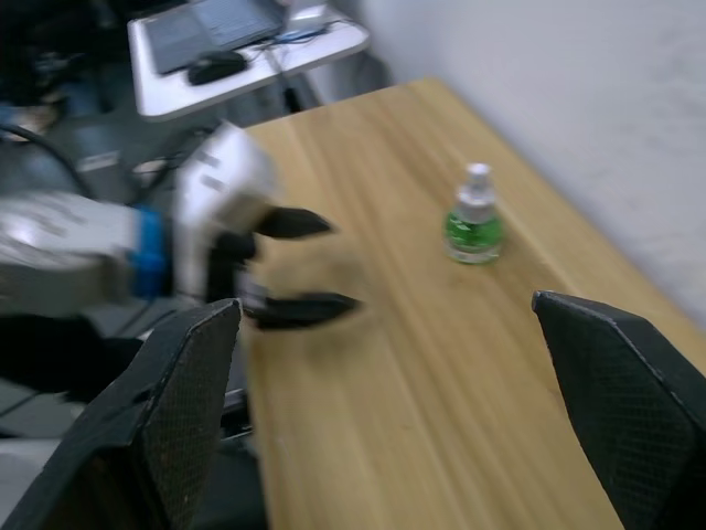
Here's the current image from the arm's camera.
what is distance of point (161, 255) to the camera
=> Somewhere near 0.271 meters.
what is distance of point (430, 225) to the camera
=> Somewhere near 0.401 meters.
what is distance of point (635, 192) to the camera
=> Somewhere near 0.344 meters.
what is distance of point (511, 283) to the camera
=> Somewhere near 0.349 meters.
what is distance of point (382, 469) to the camera
=> Somewhere near 0.271 meters.
